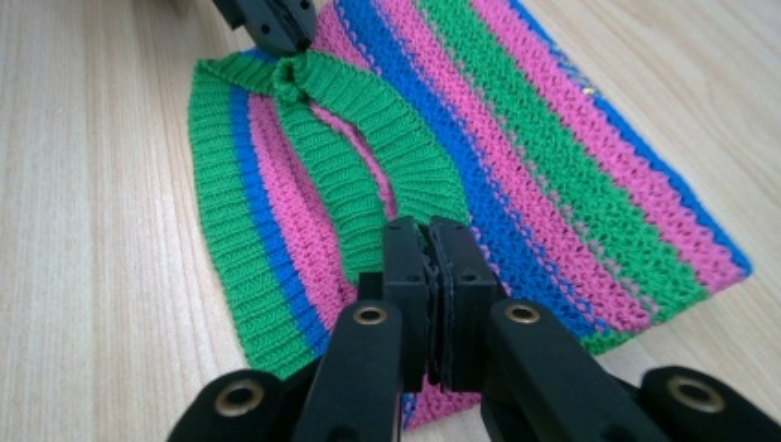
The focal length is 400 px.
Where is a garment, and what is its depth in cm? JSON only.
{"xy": [435, 115], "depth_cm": 14.0}
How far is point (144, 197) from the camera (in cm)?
14.2
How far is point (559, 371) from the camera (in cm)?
5.6
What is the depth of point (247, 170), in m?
0.139
